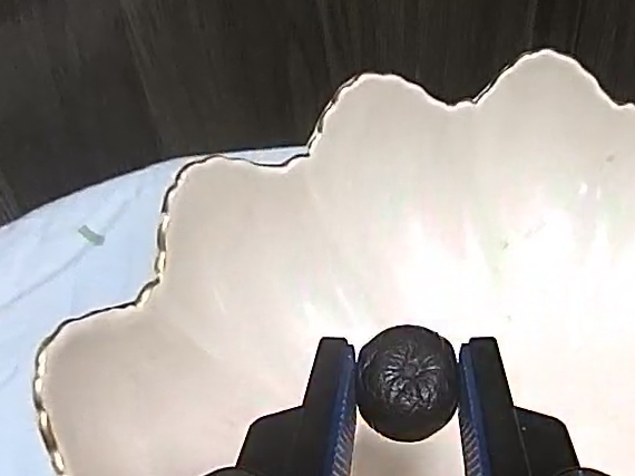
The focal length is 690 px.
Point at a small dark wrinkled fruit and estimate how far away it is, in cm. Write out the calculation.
Location: (408, 397)
Opposite edges: (408, 326), (408, 443)
Size in the image = 443 - 326 = 117 px
Real size ~ 2.2 cm
Depth = focal length * real size / size in the image = 690 * 2.2 / 117 = 13.0 cm
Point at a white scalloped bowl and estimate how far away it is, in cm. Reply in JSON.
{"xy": [526, 141], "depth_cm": 22.6}
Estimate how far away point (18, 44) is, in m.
0.266
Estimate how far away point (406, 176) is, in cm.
21.5
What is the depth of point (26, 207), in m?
0.313
